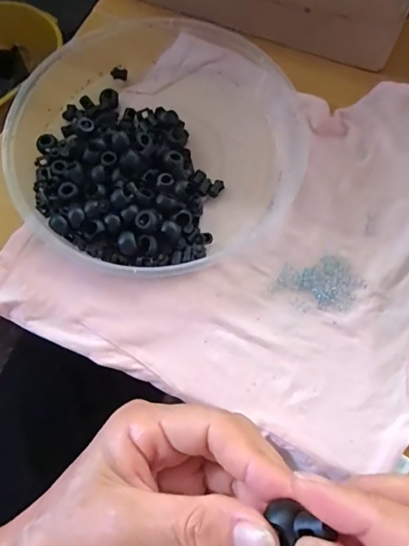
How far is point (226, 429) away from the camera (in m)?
0.177

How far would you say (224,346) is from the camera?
321mm

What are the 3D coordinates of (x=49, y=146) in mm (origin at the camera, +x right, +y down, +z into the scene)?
(-131, -107, 362)

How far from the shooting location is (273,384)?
31.2 centimetres

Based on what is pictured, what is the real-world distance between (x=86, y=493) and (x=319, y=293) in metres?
0.217

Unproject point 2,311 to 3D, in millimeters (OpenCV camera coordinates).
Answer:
(-152, 29, 322)

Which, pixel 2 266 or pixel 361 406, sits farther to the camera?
pixel 2 266

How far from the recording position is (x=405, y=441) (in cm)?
29.3

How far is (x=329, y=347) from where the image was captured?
0.320 meters

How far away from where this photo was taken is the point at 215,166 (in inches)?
14.45

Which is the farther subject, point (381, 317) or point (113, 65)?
point (113, 65)

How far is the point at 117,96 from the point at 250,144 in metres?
0.128

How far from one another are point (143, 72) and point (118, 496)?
0.361m

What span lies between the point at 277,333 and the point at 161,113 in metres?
0.212

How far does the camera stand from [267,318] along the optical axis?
327 mm

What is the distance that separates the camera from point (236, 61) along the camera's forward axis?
0.395m

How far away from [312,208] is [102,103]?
0.207 meters

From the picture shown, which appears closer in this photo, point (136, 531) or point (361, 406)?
point (136, 531)

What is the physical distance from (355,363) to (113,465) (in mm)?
197

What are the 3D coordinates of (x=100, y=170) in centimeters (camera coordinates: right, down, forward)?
(-8.2, -8.1, 34.0)

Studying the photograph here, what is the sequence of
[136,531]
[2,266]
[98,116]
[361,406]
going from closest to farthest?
1. [136,531]
2. [361,406]
3. [2,266]
4. [98,116]

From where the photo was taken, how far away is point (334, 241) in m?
0.349

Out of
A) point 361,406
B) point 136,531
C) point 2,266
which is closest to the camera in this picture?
point 136,531
